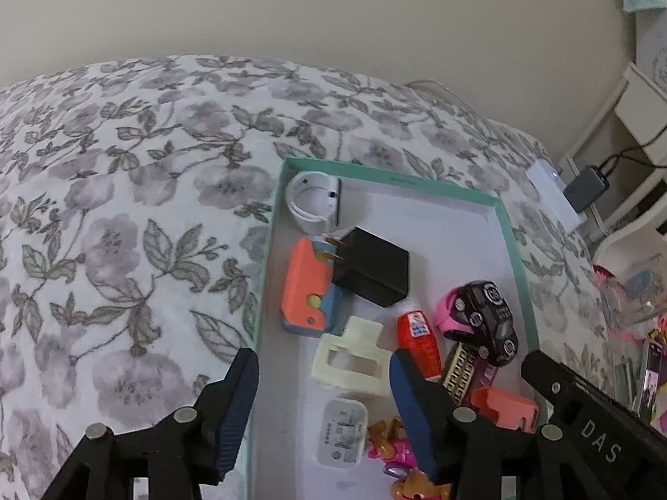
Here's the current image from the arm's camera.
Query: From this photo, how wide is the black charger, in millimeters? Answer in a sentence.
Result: A gripper closing on the black charger needs an opening of about 47 mm.
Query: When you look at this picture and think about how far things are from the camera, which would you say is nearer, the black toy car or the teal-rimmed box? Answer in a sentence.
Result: Of the black toy car and the teal-rimmed box, the lower depth value goes to the black toy car.
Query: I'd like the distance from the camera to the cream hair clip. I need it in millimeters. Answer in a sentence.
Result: Looking through the camera, the cream hair clip is about 196 mm away.
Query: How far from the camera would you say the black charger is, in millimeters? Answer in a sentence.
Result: The estimated depth of the black charger from the camera is 217 mm.
